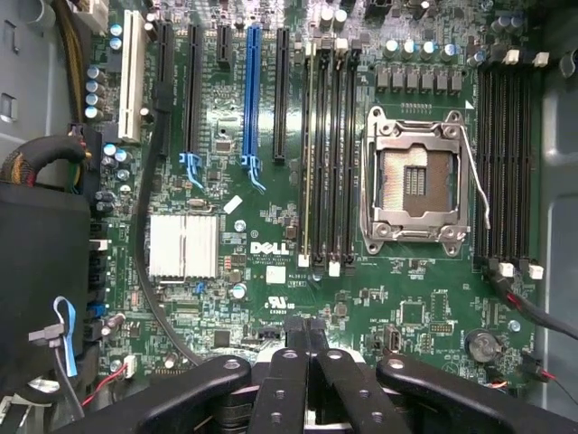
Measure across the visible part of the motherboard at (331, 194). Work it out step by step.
Real size ≈ 30.5 cm
Opposite edges: (100, 194), (537, 194)
Size in pixels = 537 − 100 = 437 px
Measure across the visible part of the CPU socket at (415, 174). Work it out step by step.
Real size ≈ 8.4 cm
Opposite edges: (414, 242), (416, 121)
Size in pixels = √((416 − 414)² + (242 − 121)²) = 121 px
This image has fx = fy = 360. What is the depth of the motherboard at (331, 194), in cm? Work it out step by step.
Distance from the camera = focal length × real size / size in pixels = 360 × 30.5 / 437 = 25.1 cm
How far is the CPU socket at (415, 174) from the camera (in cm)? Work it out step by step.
Distance from the camera = focal length × real size / size in pixels = 360 × 8.4 / 121 = 25.0 cm
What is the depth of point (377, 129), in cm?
24.6
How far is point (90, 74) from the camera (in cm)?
23.8
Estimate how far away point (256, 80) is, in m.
0.241
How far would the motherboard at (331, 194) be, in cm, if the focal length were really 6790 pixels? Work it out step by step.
Distance from the camera = focal length × real size / size in pixels = 6790 × 30.5 / 437 = 473.9 cm
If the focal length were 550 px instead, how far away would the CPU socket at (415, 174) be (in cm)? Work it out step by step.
Distance from the camera = focal length × real size / size in pixels = 550 × 8.4 / 121 = 38.2 cm
